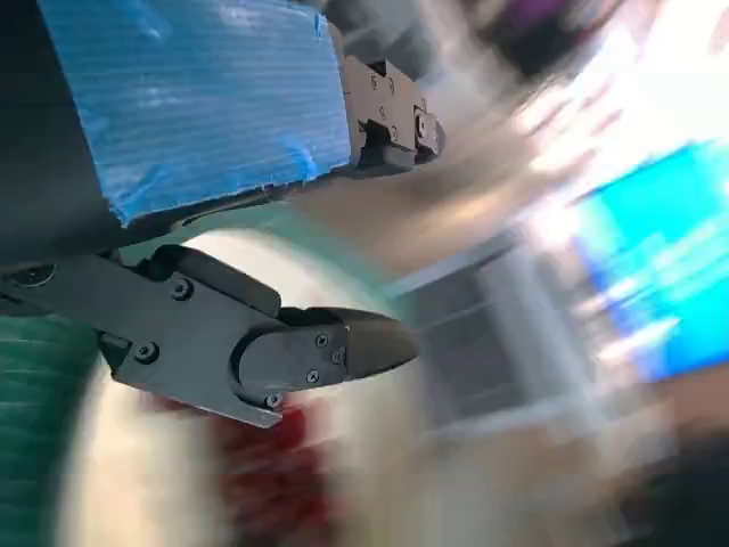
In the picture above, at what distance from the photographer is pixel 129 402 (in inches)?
9.30

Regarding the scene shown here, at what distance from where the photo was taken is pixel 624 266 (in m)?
1.16

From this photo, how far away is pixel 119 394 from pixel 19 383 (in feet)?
0.14

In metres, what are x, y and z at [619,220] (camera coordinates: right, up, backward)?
(0.644, 0.140, -1.115)

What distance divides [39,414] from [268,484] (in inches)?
5.34

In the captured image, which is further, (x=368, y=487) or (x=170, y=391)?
(x=368, y=487)

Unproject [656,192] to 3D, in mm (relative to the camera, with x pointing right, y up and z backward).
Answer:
(702, 202, -1057)

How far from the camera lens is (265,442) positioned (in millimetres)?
293

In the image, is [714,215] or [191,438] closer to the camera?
[191,438]

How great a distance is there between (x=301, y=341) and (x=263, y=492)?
0.23 m

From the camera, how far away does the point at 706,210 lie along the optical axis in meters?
1.04

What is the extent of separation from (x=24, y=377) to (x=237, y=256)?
0.412ft

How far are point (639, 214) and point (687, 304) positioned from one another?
0.29m

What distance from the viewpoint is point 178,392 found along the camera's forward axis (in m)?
0.08

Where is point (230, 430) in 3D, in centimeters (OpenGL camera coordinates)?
(-8.3, -9.6, -27.8)

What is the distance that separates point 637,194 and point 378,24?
3.132 ft

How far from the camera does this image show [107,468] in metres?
0.21

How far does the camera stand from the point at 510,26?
208.3cm

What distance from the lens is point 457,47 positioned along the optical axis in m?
1.62

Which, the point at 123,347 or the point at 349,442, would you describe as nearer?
the point at 123,347

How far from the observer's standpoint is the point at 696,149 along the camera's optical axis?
39.09 inches

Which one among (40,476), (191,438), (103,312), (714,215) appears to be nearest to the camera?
(103,312)

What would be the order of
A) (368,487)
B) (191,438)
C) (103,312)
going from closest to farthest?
(103,312) < (191,438) < (368,487)
